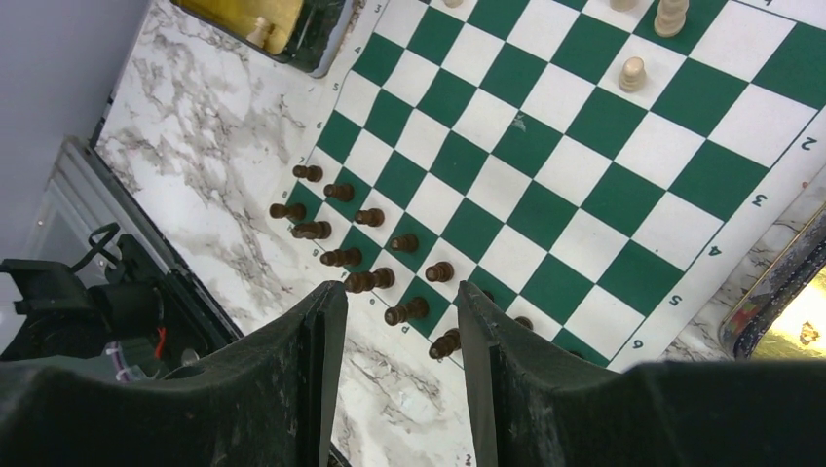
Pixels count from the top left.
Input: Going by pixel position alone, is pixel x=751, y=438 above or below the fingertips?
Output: below
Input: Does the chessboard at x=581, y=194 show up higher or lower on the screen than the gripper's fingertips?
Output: higher
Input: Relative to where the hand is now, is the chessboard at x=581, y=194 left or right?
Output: right
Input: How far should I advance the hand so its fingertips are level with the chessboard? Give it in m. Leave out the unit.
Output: 0.123
